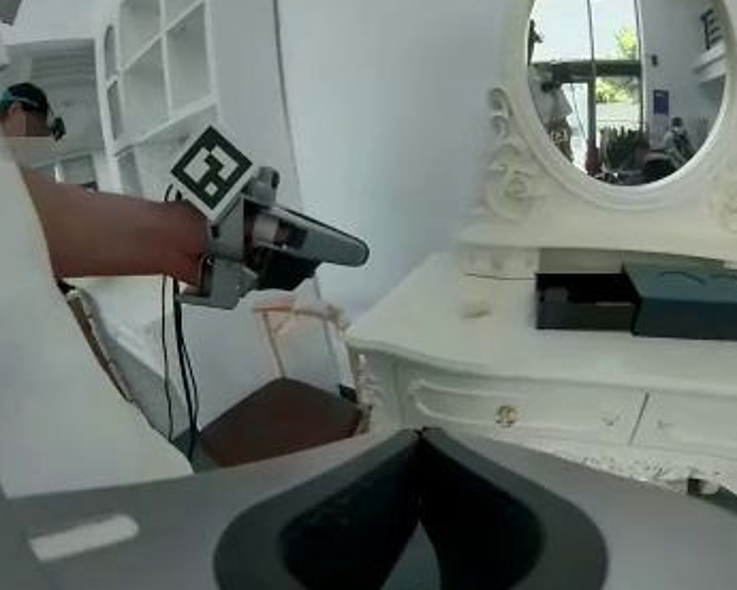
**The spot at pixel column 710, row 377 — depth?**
From the lens, the spot at pixel column 710, row 377 is about 11.3 inches away.

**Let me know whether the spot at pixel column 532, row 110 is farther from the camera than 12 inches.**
yep

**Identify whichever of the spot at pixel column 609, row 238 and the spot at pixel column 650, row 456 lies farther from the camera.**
Out of the spot at pixel column 609, row 238 and the spot at pixel column 650, row 456, the one further from the camera is the spot at pixel column 609, row 238.

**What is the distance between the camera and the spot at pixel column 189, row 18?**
The distance between the camera and the spot at pixel column 189, row 18 comes out to 31.1 inches.

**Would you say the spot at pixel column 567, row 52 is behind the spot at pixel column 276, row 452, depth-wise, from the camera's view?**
nope

